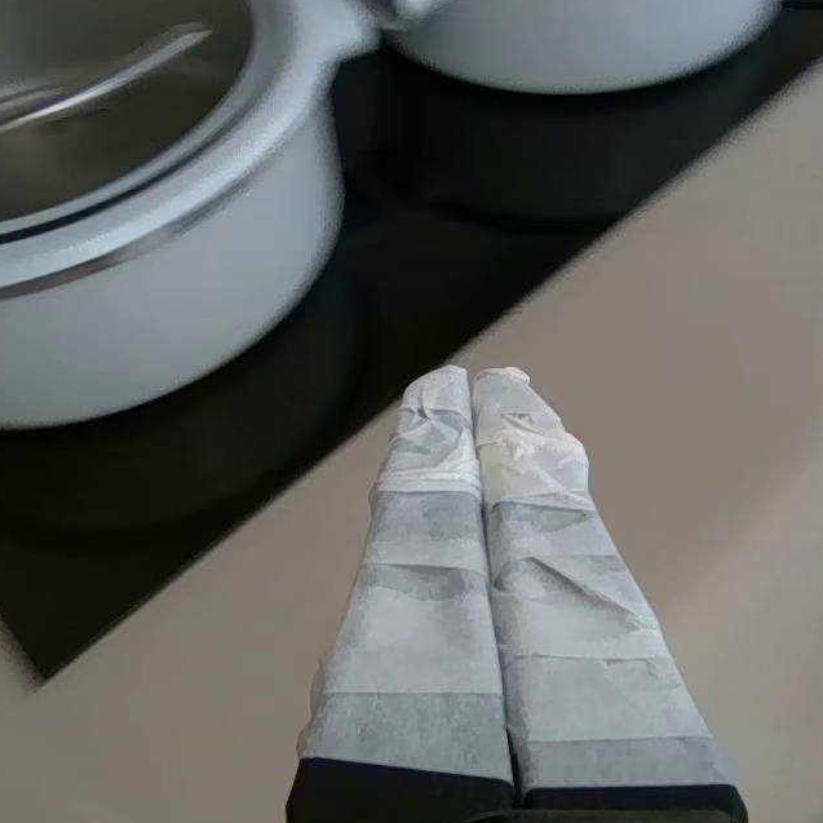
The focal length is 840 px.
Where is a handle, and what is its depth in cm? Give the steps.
Location: (176, 40)
Opposite edges: (10, 131), (208, 27)
Size in pixels = sqrt((208 - 10)^2 + (131 - 27)^2) = 224 px
Actual size: about 16.4 cm
Depth = focal length * actual size / size in pixels = 840 * 16.4 / 224 = 61.5 cm
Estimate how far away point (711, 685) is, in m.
0.365
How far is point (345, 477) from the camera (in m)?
0.439
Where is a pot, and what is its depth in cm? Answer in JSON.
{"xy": [21, 302], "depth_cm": 37.7}
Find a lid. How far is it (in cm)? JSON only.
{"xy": [10, 92], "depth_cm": 59.9}
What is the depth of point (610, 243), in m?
0.519
